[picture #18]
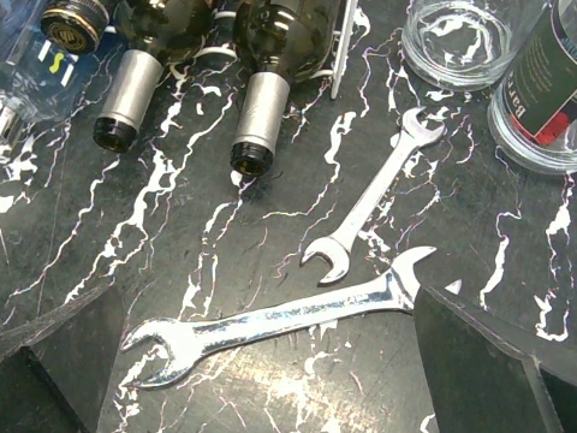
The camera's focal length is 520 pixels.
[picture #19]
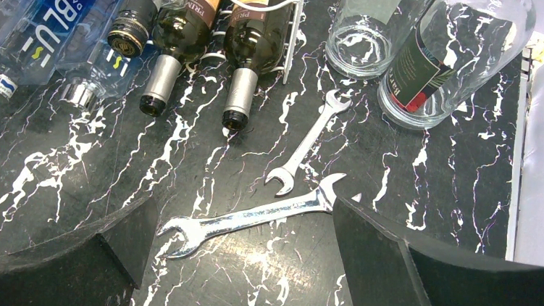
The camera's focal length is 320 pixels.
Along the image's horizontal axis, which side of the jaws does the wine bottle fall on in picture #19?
left
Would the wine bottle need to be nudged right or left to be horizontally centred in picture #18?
right
